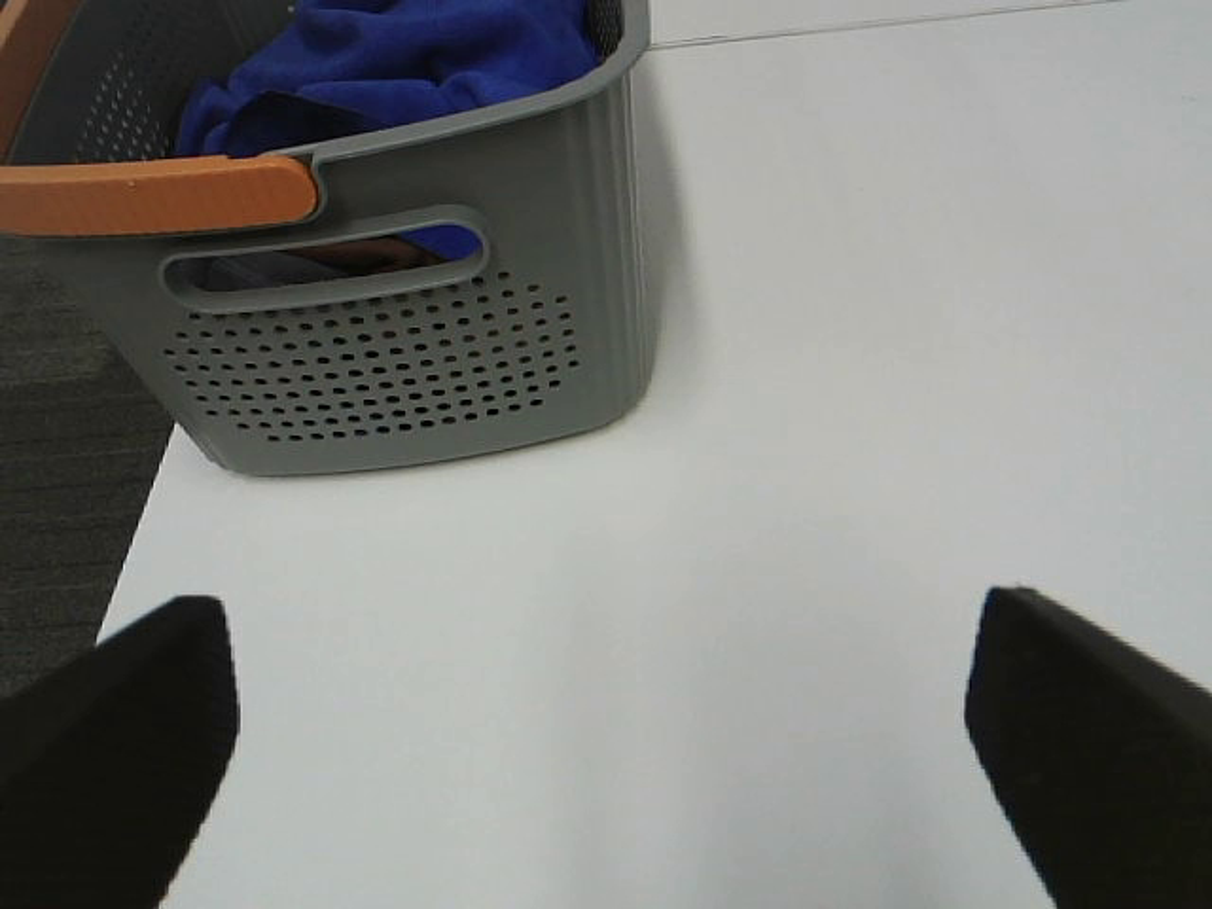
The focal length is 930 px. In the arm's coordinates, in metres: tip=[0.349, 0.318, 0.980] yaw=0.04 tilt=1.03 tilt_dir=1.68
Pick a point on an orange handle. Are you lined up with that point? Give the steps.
Orange handle: pixel (161, 196)
Going straight down, the gripper lands: below the picture
Error right in the picture ≈ -0.151 m
Error up in the picture ≈ 0.198 m
Picture right, in the arm's axes = (cos(yaw), sin(yaw)) = (cos(0.04), sin(0.04)) = (0.999, 0.040)
Picture up, in the arm's axes = (-sin(yaw), cos(yaw)) = (-0.040, 0.999)
Move = error right × picture right + error up × picture up = -0.151 × (0.999, 0.040) + 0.198 × (-0.040, 0.999) = (-0.159, 0.192) m
Target = tip + move = (0.349, 0.318) + (-0.159, 0.192) = (0.190, 0.510) m
Length of the move = √((-0.159)² + 0.192²) = 0.249 m
Lined up (within 0.02 m)? 0.249 ≥ 0.02, so no
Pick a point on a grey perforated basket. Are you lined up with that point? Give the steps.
Grey perforated basket: pixel (400, 362)
Going straight down, the gripper lands: below the picture
Error right in the picture ≈ -0.101 m
Error up in the picture ≈ 0.210 m
Picture right, in the arm's axes = (cos(yaw), sin(yaw)) = (cos(0.04), sin(0.04)) = (0.999, 0.040)
Picture up, in the arm's axes = (-sin(yaw), cos(yaw)) = (-0.040, 0.999)
Move = error right × picture right + error up × picture up = -0.101 × (0.999, 0.040) + 0.210 × (-0.040, 0.999) = (-0.109, 0.206) m
Target = tip + move = (0.349, 0.318) + (-0.109, 0.206) = (0.240, 0.524) m
Length of the move = √((-0.109)² + 0.206²) = 0.233 m
Lined up (within 0.02 m)? 0.233 ≥ 0.02, so no
